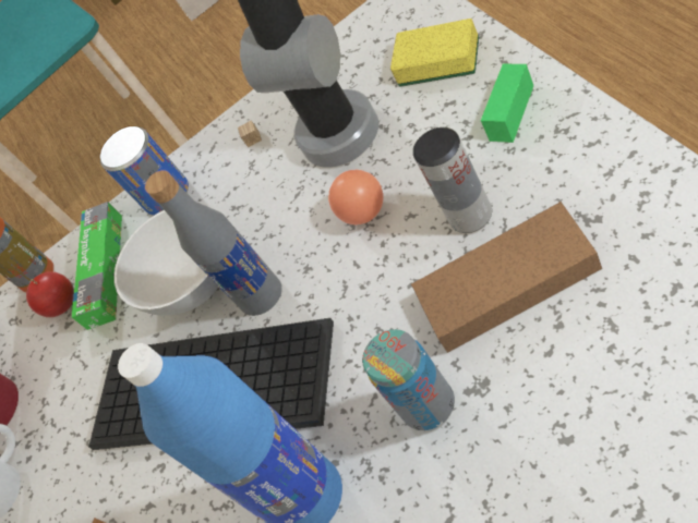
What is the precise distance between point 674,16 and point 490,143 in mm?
1264

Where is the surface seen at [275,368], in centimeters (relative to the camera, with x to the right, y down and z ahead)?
(-8.3, 12.1, 104.2)

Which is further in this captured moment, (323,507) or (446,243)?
(446,243)

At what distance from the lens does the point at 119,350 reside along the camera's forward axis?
115.9 centimetres

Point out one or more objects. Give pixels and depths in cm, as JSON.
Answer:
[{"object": "jar", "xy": [408, 379], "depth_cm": 86.4}, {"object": "can", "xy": [453, 179], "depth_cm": 97.9}]

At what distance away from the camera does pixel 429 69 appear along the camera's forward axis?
47.32 inches

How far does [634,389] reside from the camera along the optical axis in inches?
34.60

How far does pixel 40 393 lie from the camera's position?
3.909 ft

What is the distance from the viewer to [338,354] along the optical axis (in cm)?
103.9

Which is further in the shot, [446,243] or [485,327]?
[446,243]

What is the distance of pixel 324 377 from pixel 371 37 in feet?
1.794

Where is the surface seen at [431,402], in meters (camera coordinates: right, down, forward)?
(0.081, 0.138, 0.900)

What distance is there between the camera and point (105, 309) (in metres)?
1.193

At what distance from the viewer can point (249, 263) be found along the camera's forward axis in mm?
1061

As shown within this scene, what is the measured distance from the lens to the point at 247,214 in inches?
48.14

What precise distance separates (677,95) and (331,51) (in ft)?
3.890

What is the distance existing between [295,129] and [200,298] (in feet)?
0.884
